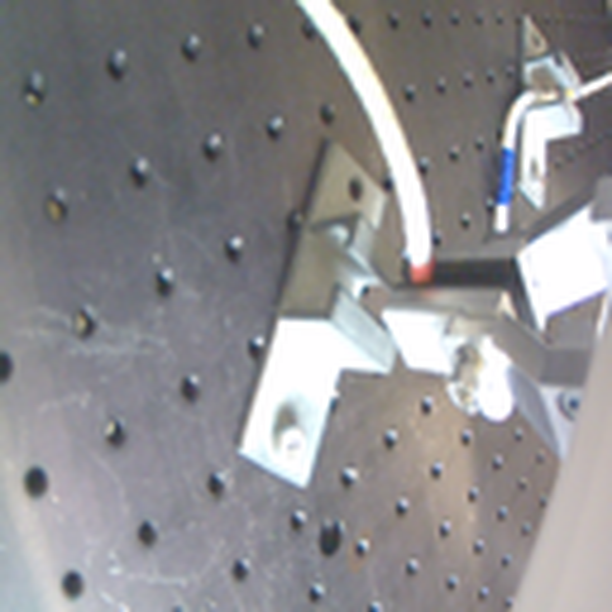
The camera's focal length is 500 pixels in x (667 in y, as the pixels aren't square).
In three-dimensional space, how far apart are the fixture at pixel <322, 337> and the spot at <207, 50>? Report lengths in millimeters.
76 mm

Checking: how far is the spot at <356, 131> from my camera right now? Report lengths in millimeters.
184 mm

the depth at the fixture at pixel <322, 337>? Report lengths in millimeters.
151 mm

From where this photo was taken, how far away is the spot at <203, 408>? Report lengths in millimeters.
145 mm

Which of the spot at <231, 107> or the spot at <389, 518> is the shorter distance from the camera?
The spot at <231, 107>

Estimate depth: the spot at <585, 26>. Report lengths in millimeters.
346 mm

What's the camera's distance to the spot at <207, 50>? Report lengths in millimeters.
147 mm

